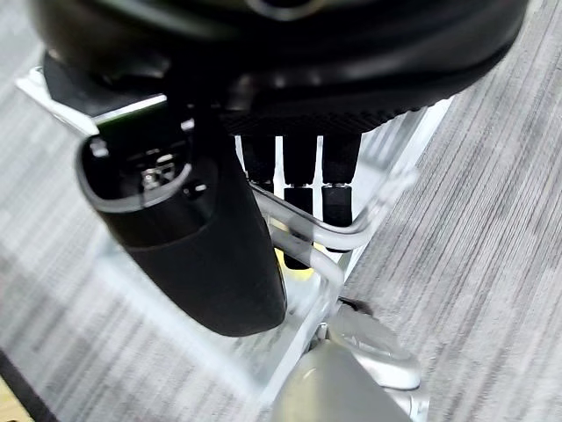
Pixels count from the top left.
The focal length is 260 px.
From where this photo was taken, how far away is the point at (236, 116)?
Roughly 5 centimetres.

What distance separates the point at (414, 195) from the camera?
Maybe 63 centimetres.

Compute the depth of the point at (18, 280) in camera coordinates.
Estimated at 83 centimetres.

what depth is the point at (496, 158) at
Roughly 61 centimetres.

